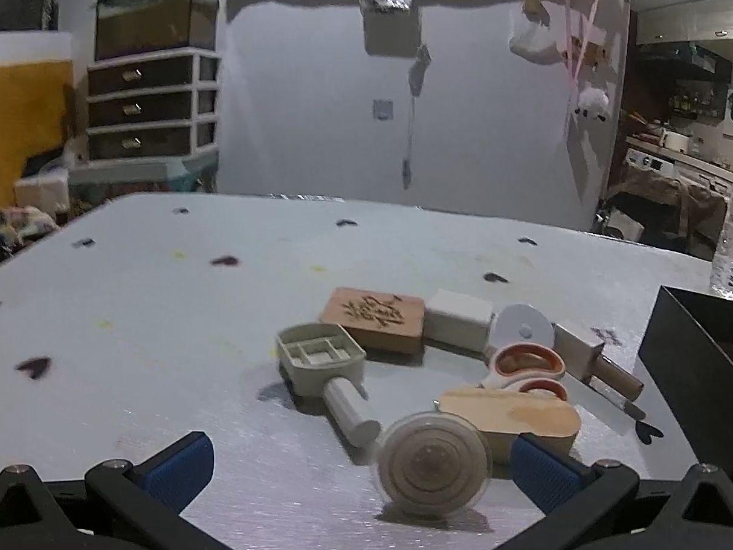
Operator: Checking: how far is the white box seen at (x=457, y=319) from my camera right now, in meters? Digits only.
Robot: 0.331
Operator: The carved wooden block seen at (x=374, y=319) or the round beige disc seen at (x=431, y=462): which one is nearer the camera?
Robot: round beige disc
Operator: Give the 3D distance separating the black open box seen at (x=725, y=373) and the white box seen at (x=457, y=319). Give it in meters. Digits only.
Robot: 0.199
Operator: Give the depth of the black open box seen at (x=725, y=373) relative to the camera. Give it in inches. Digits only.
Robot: 8.5
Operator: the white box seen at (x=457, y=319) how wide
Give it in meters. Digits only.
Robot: 0.050
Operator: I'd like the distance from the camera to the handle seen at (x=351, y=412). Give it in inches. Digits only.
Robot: 9.6
